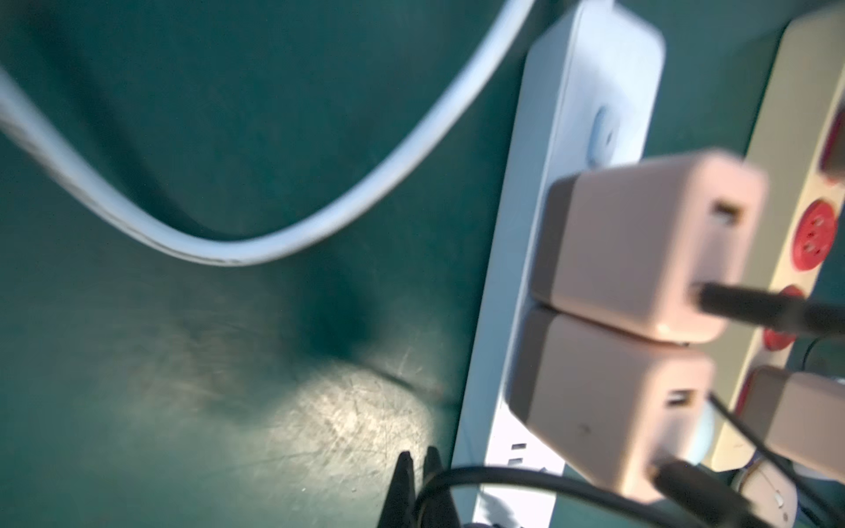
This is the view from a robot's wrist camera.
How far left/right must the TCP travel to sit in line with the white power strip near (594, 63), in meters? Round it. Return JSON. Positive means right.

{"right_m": 0.06}

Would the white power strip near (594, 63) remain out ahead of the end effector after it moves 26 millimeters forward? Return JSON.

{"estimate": true}

